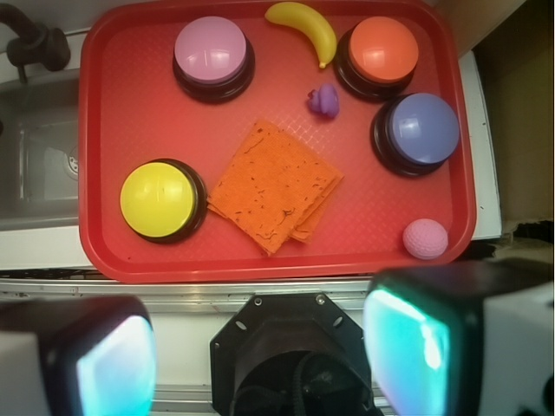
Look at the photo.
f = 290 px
<question>How wide should I open the fingers to get around the cloth? Measure in centimetres. Roughly is fine. Number only.</question>
<answer>11</answer>
<question>What distance separates the cloth at pixel [275, 186] from the purple duck at pixel [324, 101]? Measure in centimetres. Roughly is fine. Number only.</question>
<answer>10</answer>
<question>dist the orange button at pixel [383, 49] to the banana at pixel [304, 26]? Measure in centimetres. Roughly is fine. Number only.</question>
<answer>9</answer>
